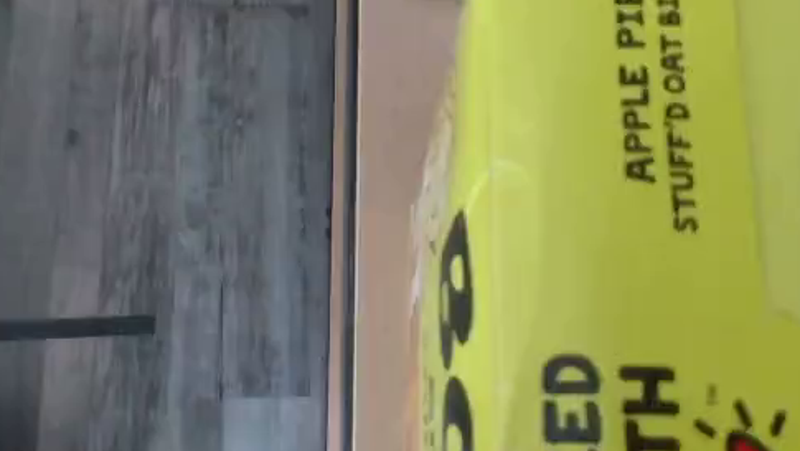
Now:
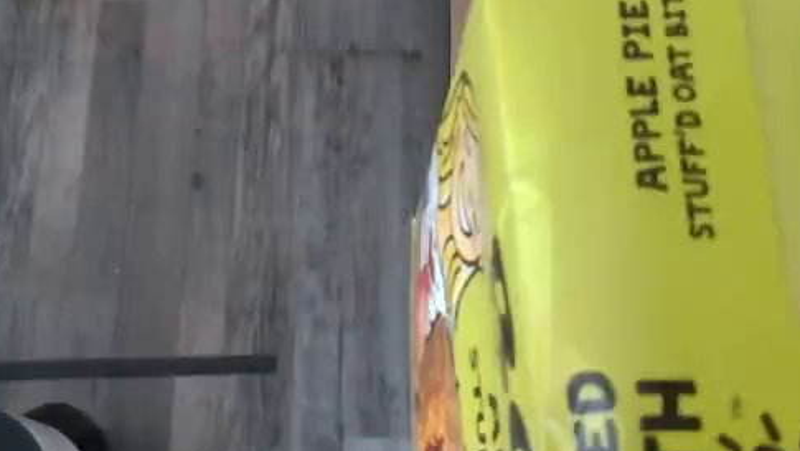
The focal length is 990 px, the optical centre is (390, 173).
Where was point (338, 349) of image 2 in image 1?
[219, 309]
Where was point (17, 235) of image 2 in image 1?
out of view
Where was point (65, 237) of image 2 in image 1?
out of view
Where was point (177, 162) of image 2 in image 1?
[50, 117]
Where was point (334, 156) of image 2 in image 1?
[217, 112]
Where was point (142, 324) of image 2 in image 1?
[12, 285]
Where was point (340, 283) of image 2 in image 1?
[222, 242]
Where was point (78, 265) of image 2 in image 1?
out of view
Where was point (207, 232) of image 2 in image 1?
[82, 190]
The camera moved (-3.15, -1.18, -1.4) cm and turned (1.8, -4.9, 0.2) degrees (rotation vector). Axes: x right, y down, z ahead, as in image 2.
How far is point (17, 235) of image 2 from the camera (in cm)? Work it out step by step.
Match in image 1: out of view, so can't triangulate
Estimated depth ≈ 105.5 cm
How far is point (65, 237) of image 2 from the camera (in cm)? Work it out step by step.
Match in image 1: out of view, so can't triangulate
Estimated depth ≈ 105.4 cm
